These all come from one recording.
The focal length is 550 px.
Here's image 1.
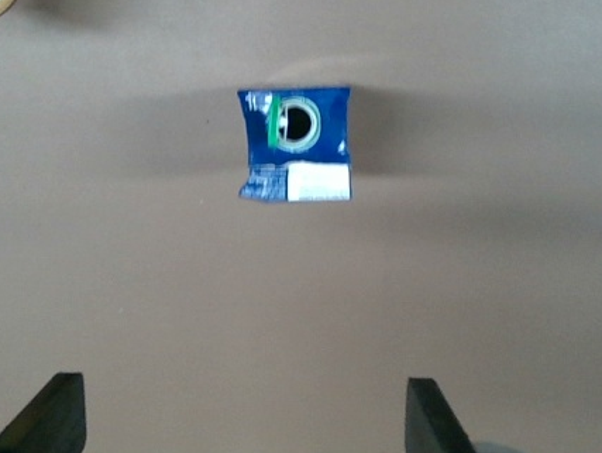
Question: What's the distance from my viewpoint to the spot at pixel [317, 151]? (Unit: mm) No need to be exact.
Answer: 343 millimeters

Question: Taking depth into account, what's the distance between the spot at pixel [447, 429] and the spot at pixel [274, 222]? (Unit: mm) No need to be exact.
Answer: 445 millimeters

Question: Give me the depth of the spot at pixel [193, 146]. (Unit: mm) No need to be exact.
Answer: 540 millimeters

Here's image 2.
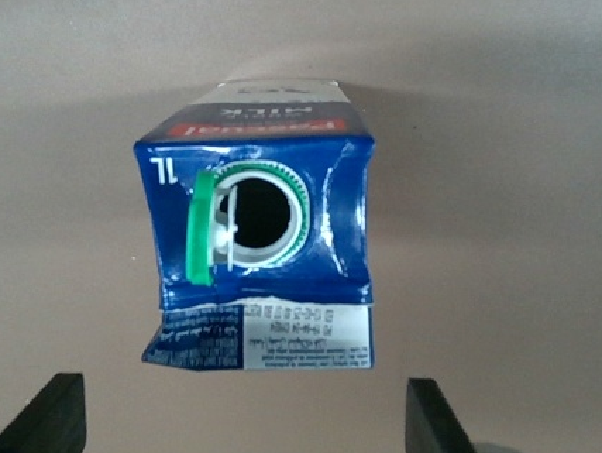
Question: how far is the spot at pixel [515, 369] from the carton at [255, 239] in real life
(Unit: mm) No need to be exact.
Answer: 317 millimeters

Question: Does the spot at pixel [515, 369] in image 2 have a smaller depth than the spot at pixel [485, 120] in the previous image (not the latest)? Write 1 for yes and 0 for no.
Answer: 1

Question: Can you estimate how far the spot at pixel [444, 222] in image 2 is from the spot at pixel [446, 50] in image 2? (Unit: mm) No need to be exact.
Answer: 112 millimeters

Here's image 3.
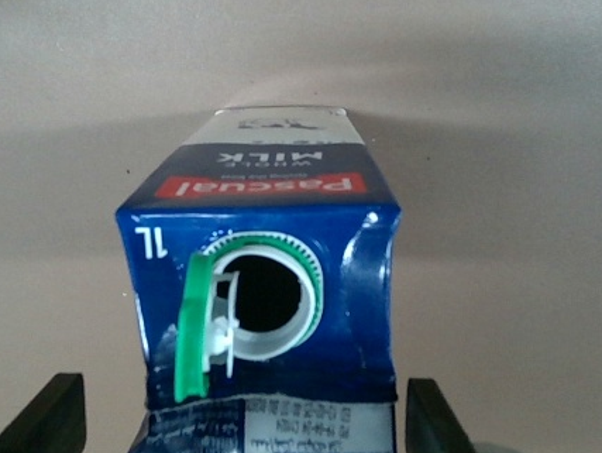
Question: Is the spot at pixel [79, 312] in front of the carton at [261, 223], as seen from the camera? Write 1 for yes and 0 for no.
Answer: 0

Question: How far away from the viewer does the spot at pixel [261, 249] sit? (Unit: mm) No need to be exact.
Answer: 130 millimeters

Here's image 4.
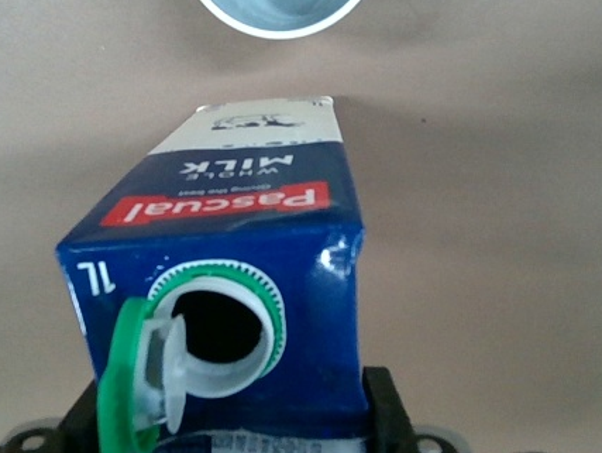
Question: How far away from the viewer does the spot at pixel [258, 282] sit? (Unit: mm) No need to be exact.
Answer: 124 millimeters

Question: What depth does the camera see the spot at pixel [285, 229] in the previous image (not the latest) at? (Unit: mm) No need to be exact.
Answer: 134 millimeters

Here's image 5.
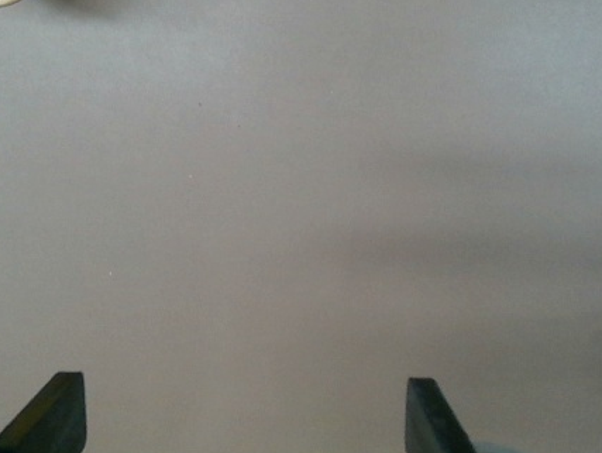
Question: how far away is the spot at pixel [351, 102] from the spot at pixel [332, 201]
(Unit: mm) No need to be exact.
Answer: 114 millimeters

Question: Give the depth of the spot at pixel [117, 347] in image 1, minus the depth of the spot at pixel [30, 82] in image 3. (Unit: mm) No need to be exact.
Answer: 300 millimeters

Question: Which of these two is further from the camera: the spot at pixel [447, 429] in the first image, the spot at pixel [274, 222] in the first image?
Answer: the spot at pixel [274, 222] in the first image

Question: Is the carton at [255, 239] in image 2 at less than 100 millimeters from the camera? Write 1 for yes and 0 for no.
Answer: 0

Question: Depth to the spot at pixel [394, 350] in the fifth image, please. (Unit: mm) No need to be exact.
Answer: 679 millimeters

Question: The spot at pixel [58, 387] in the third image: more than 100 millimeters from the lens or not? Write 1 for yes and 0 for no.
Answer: 1

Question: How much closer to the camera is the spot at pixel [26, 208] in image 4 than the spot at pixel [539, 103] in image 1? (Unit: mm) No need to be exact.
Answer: 185 millimeters

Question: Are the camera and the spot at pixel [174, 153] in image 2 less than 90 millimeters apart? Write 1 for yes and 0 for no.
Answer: 0

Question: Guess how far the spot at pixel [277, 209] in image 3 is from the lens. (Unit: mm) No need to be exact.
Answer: 134 millimeters

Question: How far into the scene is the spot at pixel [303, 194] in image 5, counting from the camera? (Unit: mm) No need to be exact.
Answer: 628 millimeters

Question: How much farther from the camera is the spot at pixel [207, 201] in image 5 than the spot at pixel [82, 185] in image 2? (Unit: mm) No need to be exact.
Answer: 271 millimeters

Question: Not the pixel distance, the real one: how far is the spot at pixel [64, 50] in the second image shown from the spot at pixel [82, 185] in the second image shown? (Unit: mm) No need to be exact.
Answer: 88 millimeters

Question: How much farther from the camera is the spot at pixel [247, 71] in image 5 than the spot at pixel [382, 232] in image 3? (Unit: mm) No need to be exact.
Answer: 458 millimeters

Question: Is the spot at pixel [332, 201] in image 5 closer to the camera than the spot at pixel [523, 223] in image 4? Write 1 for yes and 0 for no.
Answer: 0

